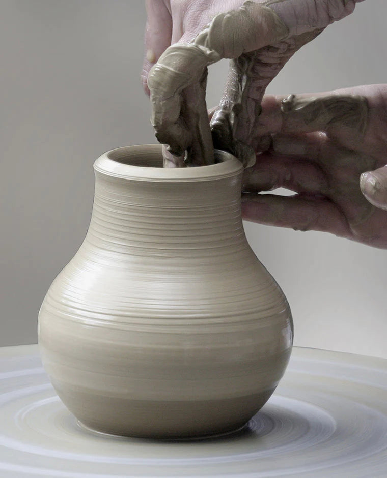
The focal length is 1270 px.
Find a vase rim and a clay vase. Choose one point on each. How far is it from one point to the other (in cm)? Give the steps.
Vase rim: pixel (155, 170), depth ≈ 73.1 cm
Clay vase: pixel (164, 305), depth ≈ 71.8 cm
Difference in the image plane ≈ 7.8 cm
Depth difference = 73.1 − 71.8 = 1.3 cm
Distance = √(difference in the image plane² + depth difference²) = √(7.8² + 1.3²) = 7.9 cm
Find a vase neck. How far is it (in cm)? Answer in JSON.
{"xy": [165, 215], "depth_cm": 73.3}
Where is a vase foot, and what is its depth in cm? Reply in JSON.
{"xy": [170, 438], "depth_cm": 74.2}
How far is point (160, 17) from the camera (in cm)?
86.9
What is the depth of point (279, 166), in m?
0.934
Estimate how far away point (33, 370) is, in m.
0.900
